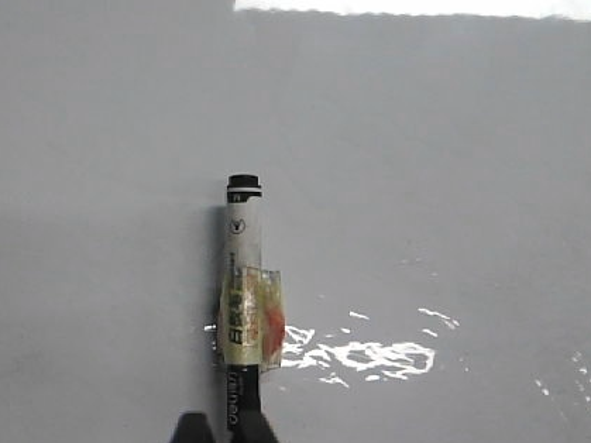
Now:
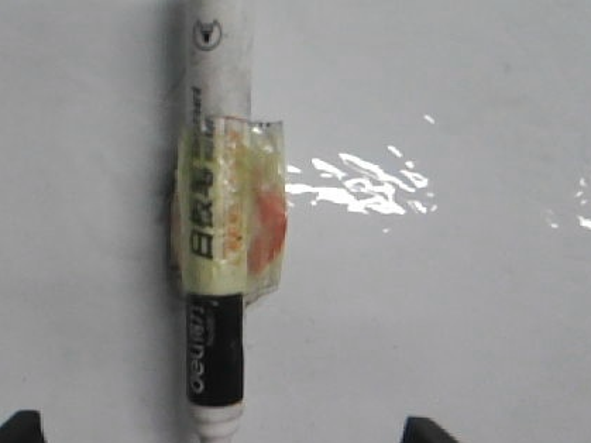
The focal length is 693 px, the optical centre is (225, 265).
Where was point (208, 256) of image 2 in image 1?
[239, 342]
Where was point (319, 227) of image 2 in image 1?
[303, 332]
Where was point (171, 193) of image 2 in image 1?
[217, 311]
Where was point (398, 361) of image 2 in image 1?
[356, 416]
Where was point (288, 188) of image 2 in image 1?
[284, 309]
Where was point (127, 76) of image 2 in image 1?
[192, 248]
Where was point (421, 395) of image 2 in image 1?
[372, 439]
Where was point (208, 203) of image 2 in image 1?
[238, 313]
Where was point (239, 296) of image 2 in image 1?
[256, 366]
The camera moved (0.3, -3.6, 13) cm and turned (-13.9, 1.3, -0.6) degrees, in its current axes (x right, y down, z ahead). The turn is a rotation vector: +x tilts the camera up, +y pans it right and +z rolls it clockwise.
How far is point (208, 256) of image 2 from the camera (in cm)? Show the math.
Match in image 1: (239, 342)
Lens distortion: small
Without the rotation = (239, 342) rotated by (13.9, -1.3, 0.6) degrees = (223, 173)
Disparity in y = 173 - 256 = -83 px
Pixels from centre = 173 - 265 = -92 px
Depth = (focal length × move down - pixels from centre × move ahead) / disparity = (693 × (-3.6) - (-92) × 13) / (-83) = (-2494.8 - (-1196)) / (-83) = -1298.8 / (-83) = 15.6 cm
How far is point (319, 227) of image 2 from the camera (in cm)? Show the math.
Match in image 1: (303, 332)
Lens distortion: small
Without the rotation = (303, 332) rotated by (13.9, -1.3, 0.6) degrees = (288, 164)
Disparity in y = 164 - 227 = -63 px
Pixels from centre = 164 - 265 = -101 px
Depth = (focal length × move down - pixels from centre × move ahead) / disparity = (693 × (-3.6) - (-101) × 13) / (-63) = (-2494.8 - (-1313)) / (-63) = -1181.8 / (-63) = 18.8 cm
